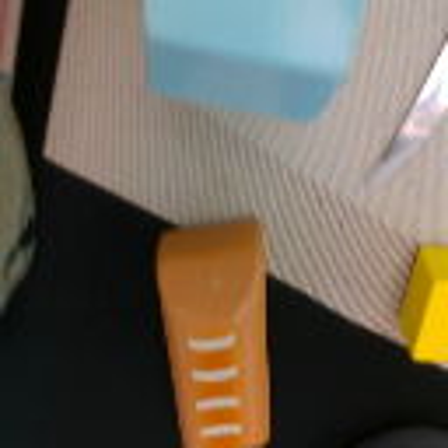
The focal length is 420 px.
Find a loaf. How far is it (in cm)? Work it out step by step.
Position in the image: (215, 334)
Edges: (167, 336), (265, 333)
Apparent size = √((265 - 167)² + (336 - 333)²) = 98 px
Real size ≈ 4.4 cm
Distance = focal length × real size / apparent size = 420 × 4.4 / 98 = 18.9 cm
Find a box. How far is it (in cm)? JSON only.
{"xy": [428, 302], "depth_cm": 18.8}
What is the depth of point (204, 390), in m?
0.20
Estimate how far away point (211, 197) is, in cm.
18.6
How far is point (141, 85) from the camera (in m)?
0.17
